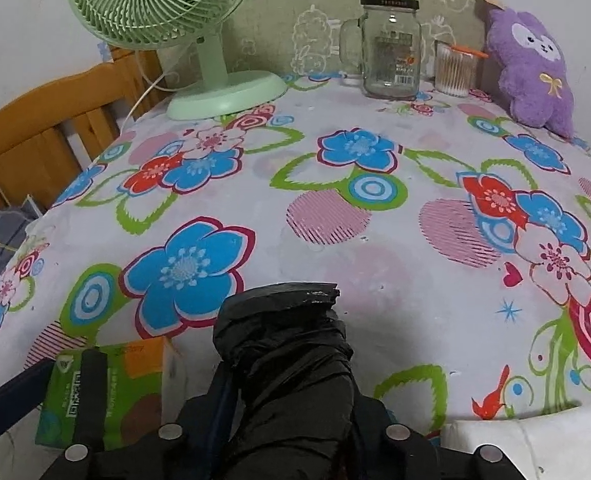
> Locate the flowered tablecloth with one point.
(389, 228)
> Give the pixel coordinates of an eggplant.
no eggplant in view
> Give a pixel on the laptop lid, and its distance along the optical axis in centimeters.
not in the image
